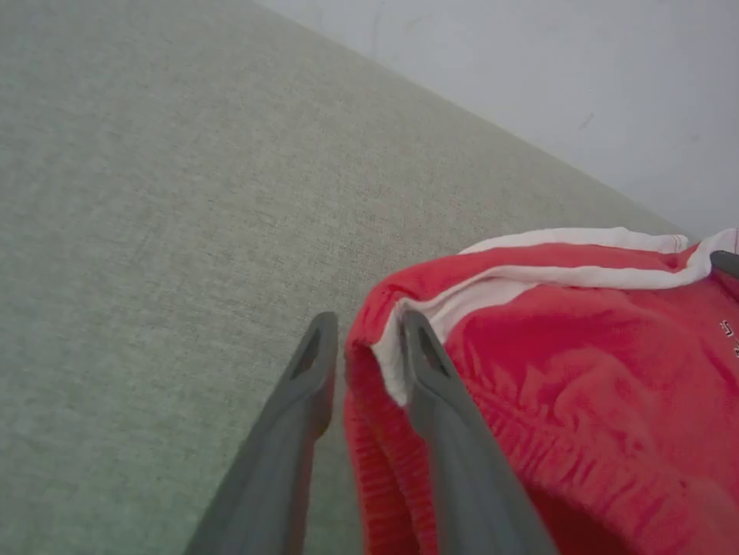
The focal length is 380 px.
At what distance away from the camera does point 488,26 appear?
370 mm

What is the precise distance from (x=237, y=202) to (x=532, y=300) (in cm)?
12.1

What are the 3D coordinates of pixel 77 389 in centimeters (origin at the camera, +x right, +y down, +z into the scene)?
(-7.6, 2.9, 10.1)

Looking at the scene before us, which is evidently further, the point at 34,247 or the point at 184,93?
the point at 184,93

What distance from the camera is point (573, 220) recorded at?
0.23 metres

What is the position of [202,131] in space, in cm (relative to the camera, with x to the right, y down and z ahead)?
(-7.1, -6.3, 16.3)

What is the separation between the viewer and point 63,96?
15.0 cm

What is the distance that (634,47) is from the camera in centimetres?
35.7

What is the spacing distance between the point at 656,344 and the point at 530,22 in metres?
0.35

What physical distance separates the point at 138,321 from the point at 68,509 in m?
0.05

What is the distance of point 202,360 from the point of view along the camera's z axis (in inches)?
4.49

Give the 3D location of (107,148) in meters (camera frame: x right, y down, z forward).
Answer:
(-0.099, -0.049, 0.143)

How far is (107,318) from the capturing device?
0.11m

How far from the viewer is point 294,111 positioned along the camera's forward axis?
0.19 metres

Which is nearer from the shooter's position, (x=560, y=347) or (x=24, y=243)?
(x=24, y=243)

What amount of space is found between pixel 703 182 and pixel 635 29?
241mm

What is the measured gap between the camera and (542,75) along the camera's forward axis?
15.64 inches

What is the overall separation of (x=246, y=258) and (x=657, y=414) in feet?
0.55

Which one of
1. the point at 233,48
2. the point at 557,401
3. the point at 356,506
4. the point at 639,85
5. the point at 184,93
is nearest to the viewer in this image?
the point at 356,506

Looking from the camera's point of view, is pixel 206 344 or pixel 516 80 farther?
pixel 516 80

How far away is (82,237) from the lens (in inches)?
4.80

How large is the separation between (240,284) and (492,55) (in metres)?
0.40

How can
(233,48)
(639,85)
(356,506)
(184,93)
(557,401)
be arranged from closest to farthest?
(356,506) → (557,401) → (184,93) → (233,48) → (639,85)
